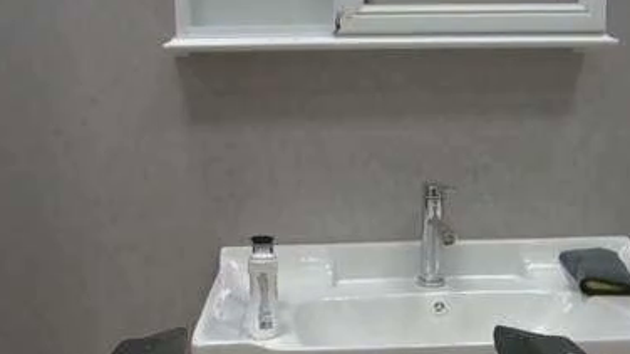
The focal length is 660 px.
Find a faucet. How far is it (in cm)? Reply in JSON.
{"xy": [436, 234], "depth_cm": 120.7}
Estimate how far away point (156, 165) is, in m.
1.258
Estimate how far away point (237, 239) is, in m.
1.280
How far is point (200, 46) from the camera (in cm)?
110.9
